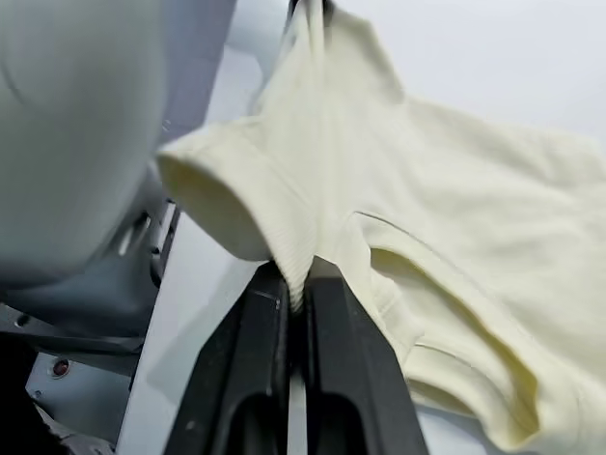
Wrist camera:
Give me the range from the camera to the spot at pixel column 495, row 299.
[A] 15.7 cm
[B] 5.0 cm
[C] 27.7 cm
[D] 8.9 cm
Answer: [A] 15.7 cm
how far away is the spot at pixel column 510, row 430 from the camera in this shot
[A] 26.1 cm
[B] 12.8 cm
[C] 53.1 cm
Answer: [B] 12.8 cm
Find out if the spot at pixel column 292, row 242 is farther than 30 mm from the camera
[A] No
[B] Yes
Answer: [B] Yes
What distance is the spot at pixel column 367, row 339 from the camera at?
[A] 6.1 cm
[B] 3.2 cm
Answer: [A] 6.1 cm
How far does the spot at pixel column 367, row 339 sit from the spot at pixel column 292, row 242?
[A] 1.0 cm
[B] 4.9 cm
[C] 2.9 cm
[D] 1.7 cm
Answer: [C] 2.9 cm
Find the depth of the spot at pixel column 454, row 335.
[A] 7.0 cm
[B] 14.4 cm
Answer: [B] 14.4 cm
